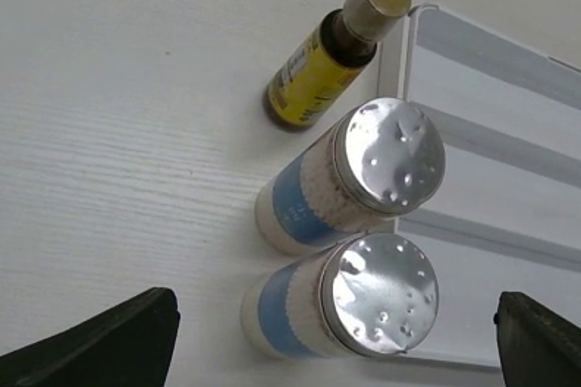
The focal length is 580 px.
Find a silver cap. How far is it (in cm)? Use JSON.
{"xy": [380, 280], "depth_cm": 26.4}
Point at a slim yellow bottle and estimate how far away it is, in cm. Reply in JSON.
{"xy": [338, 50], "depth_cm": 32.7}
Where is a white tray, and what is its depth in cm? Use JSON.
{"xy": [539, 211], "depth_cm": 50.8}
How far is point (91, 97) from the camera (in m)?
0.367
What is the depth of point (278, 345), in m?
0.337
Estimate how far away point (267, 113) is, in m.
0.418
